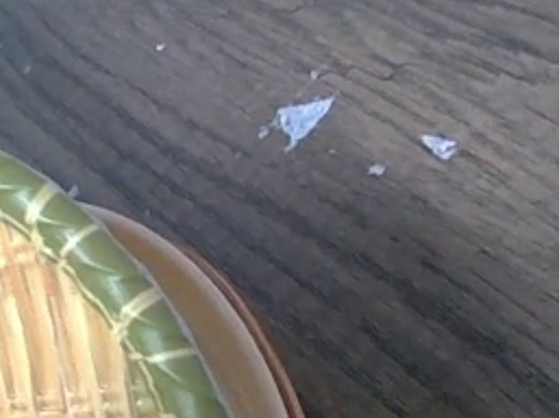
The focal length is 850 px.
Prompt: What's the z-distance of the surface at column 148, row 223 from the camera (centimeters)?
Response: 24.6

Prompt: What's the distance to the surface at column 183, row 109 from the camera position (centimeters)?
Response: 26.4

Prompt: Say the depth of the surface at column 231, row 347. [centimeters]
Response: 16.1

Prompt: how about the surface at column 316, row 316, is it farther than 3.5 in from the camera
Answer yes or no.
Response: yes

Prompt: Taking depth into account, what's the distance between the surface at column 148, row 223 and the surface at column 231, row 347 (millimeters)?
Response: 93

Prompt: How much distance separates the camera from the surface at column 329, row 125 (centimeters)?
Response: 23.7

